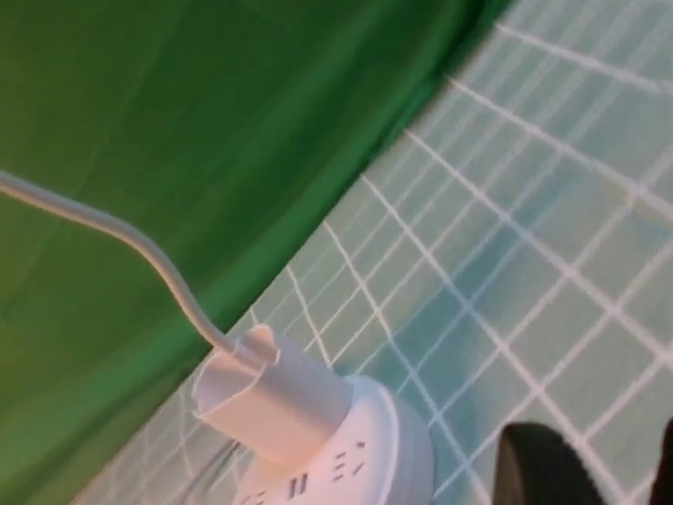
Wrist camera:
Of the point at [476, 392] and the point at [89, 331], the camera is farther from the point at [89, 331].
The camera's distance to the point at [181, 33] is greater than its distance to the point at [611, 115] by 14 cm.
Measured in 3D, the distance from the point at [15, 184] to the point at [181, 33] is 28 cm.
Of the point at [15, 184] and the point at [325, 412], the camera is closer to the point at [15, 184].
